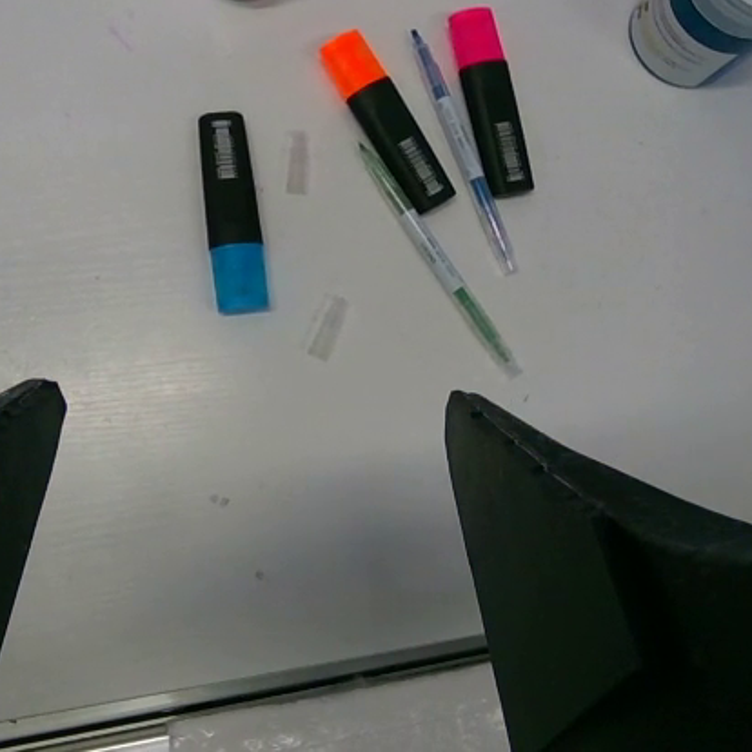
How far in the gripper's pointing direction does the green pen at column 420, row 235 lie beyond the fingertips? Answer in inches. Just the number.
7.5

Is the blue-capped highlighter at column 227, row 171 leftward or rightward of the gripper?
left

Sideways distance, fingertips to the orange-capped highlighter at column 353, row 66? Answer in inches. Just the number. Use signs: + is right.
1.7

how much distance between gripper fingers and the pink-capped highlighter at column 482, row 62
Answer in inches. Just the number.
11.9

Left or right of the gripper: the green pen at column 420, row 235?
right

